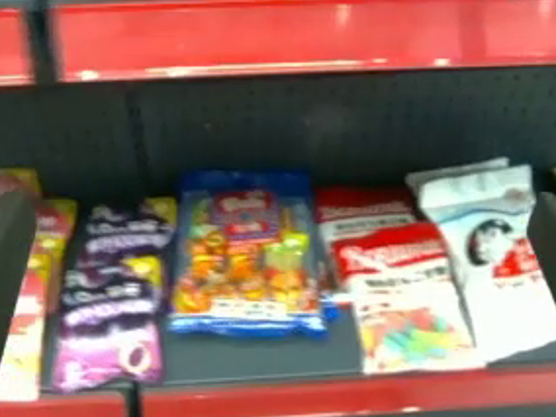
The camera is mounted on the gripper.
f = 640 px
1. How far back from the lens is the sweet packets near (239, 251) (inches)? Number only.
27.5
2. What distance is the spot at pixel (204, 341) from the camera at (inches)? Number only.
25.1
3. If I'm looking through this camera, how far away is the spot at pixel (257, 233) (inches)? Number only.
28.3
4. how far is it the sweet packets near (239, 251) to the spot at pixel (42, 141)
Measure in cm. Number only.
27.2
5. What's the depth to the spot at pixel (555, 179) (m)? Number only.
0.852
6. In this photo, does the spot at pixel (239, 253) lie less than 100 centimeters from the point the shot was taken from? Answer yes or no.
yes
